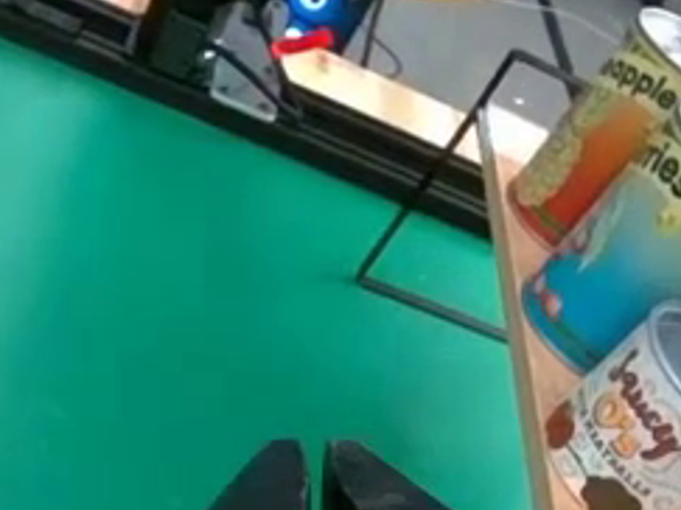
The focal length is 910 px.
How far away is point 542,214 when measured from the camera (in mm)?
447

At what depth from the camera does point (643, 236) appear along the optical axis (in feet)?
1.153

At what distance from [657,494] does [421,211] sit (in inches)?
17.30

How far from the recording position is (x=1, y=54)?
2.052 feet

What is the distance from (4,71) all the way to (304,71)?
267 mm

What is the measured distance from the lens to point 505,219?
0.456 m

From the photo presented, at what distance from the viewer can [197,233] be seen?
0.580m

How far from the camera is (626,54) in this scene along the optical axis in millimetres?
416

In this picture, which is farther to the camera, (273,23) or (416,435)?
(273,23)

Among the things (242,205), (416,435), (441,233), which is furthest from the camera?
(441,233)

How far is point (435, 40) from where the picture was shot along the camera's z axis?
123.33 inches

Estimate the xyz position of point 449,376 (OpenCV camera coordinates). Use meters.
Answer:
(0.069, 0.080, 0.595)

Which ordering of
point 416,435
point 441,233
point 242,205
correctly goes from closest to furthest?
point 416,435 → point 242,205 → point 441,233

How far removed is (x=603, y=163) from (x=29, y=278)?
0.968ft

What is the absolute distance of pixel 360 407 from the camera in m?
0.534

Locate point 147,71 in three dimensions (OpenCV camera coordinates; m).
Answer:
(-0.142, -0.132, 0.666)

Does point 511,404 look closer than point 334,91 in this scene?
Yes

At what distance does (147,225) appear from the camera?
0.563 meters

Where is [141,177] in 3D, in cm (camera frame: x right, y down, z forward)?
(-13.2, -5.0, 59.8)

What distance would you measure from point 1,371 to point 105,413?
2.16 inches

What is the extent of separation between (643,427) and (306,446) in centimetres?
22.6

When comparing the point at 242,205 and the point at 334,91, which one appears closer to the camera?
the point at 242,205
